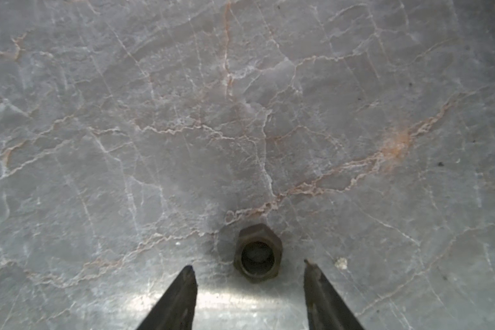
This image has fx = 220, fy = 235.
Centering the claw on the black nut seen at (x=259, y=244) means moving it 6 millimeters right and 6 millimeters up.
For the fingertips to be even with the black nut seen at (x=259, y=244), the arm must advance 12 millimeters.
